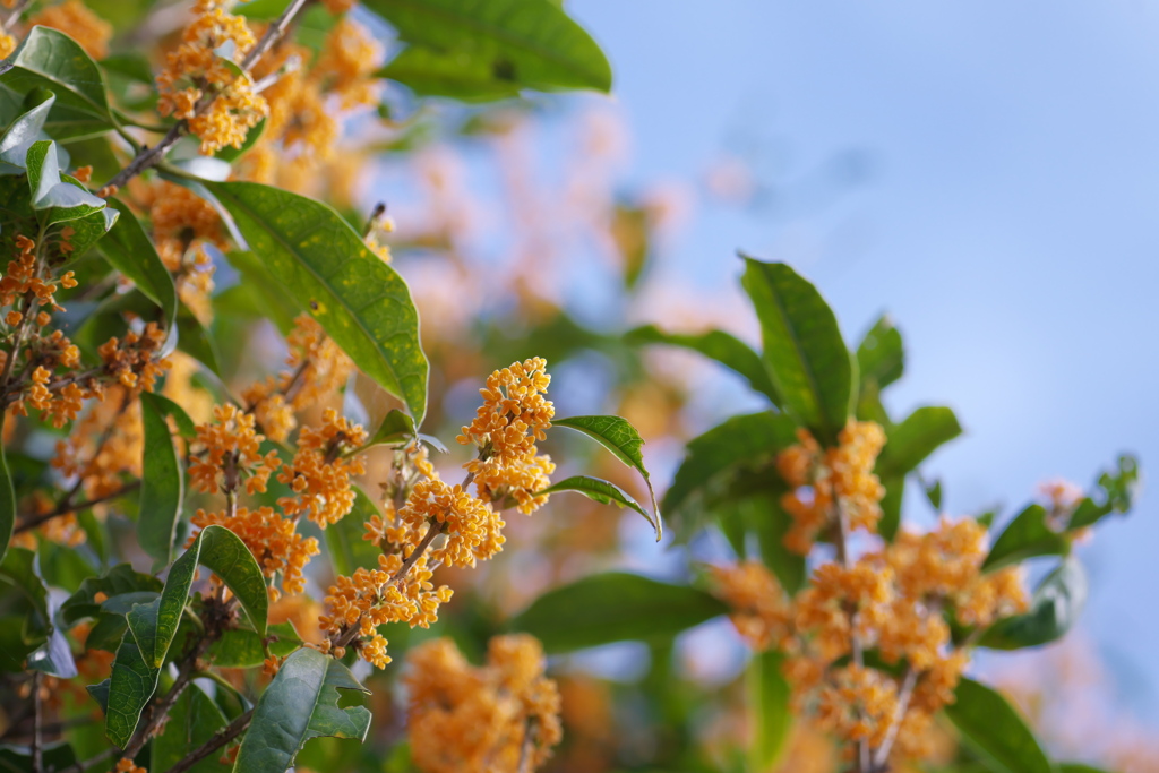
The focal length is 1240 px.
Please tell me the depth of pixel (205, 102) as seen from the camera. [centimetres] 37.0 centimetres
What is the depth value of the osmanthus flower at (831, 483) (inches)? 18.1 inches
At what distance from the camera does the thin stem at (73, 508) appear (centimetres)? 39.9 centimetres
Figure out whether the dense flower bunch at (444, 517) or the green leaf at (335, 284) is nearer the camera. The dense flower bunch
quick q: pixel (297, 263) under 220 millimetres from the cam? No
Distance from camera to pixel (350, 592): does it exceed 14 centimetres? Yes
